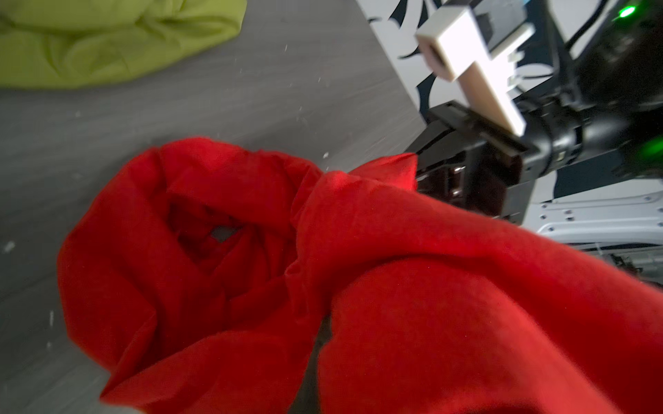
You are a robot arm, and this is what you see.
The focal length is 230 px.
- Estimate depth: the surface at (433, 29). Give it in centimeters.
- 13.5 cm.
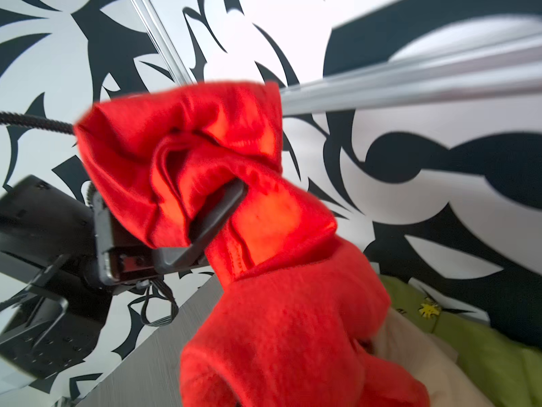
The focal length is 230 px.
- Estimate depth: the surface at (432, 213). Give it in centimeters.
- 30.7 cm.
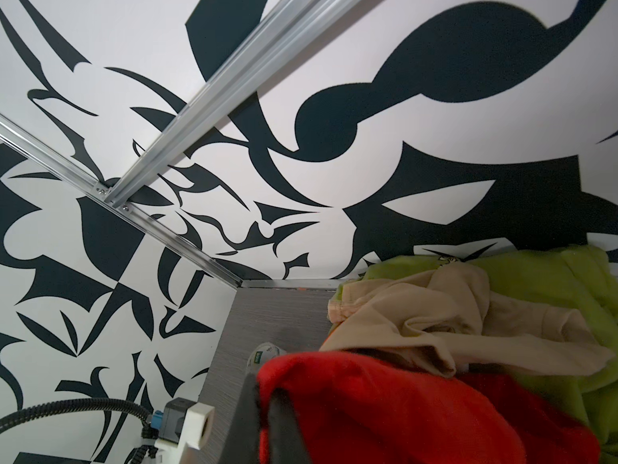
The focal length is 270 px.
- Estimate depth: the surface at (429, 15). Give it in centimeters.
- 20.8 cm.
